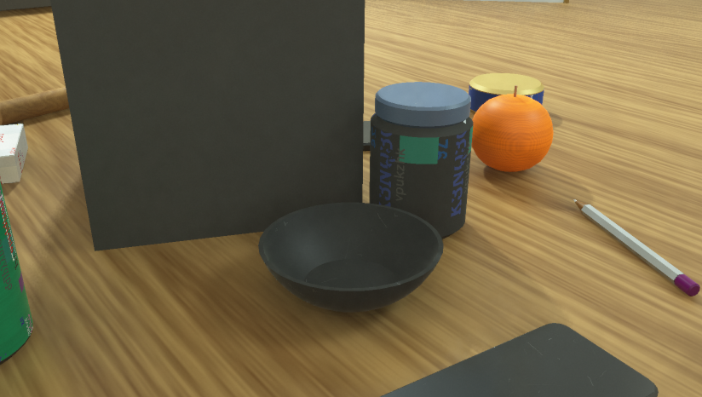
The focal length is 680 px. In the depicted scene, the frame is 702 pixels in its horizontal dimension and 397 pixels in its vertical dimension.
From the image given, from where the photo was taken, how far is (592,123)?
0.758m

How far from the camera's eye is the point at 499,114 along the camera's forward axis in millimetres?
593

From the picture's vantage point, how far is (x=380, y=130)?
1.567 feet

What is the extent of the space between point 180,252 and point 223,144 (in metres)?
0.084

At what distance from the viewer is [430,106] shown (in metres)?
0.461

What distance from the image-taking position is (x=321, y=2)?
18.05 inches

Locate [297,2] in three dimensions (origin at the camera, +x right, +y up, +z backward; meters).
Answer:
(-0.036, 0.131, -0.455)

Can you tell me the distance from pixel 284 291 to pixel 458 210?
145 millimetres

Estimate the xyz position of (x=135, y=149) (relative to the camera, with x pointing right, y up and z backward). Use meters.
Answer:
(-0.148, 0.034, -0.467)

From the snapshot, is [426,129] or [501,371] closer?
[501,371]

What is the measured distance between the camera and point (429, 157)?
46.8 centimetres

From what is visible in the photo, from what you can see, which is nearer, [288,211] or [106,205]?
[106,205]

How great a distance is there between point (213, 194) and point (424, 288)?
0.552ft

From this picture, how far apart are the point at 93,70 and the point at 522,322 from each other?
0.314 m

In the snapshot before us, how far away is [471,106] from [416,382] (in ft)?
1.611

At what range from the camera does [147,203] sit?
1.591 feet

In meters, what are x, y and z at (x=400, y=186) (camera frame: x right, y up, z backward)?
(0.035, 0.008, -0.482)

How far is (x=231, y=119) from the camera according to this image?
47.6 cm

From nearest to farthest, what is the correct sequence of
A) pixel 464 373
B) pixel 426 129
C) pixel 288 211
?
pixel 464 373, pixel 426 129, pixel 288 211

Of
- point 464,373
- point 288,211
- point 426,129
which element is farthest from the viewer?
point 288,211

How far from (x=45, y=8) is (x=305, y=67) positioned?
1.175 meters

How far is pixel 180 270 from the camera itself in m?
0.465
